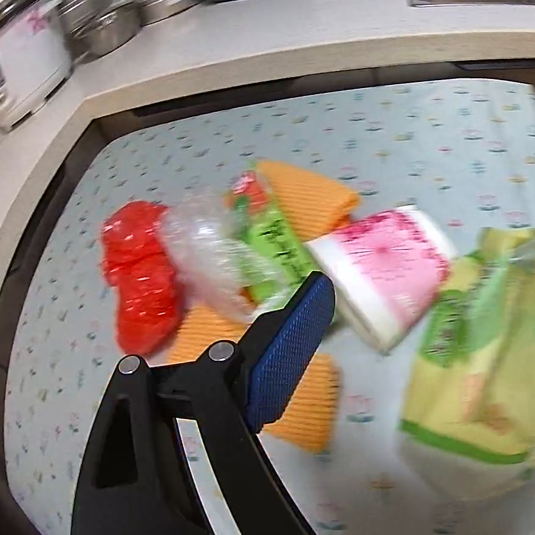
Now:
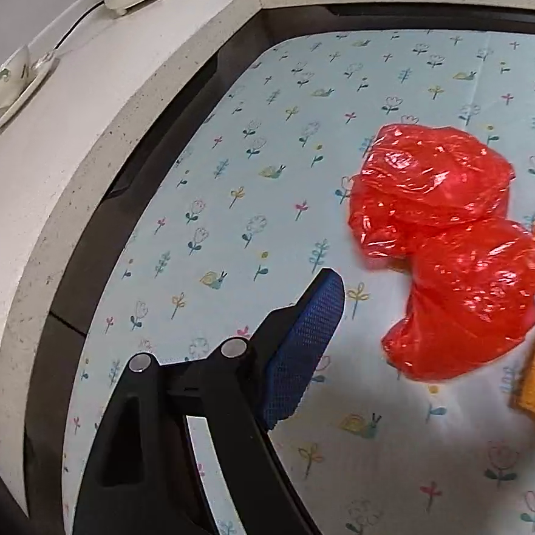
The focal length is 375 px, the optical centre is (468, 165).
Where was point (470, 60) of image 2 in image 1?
[209, 138]
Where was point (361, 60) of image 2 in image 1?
[147, 152]
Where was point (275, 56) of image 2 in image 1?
[103, 156]
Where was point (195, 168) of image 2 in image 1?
[56, 248]
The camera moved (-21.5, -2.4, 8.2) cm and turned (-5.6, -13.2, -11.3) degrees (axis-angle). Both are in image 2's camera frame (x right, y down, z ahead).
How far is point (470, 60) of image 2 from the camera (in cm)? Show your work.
In image 1: (209, 138)
Lens distortion: too large to triangulate
Depth ≈ 36.1 cm
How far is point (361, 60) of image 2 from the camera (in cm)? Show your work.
In image 1: (147, 152)
Lens distortion: too large to triangulate
Depth ≈ 36.6 cm
